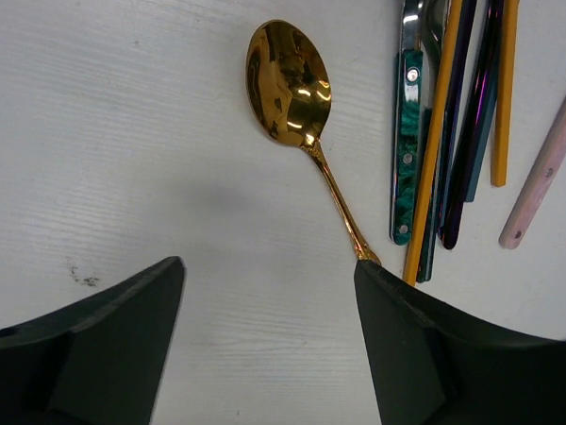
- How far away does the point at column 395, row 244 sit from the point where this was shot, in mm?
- 241 mm
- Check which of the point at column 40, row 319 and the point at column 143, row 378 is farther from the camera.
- the point at column 143, row 378
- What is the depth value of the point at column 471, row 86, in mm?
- 217 mm
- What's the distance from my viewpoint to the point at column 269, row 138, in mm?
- 201 mm
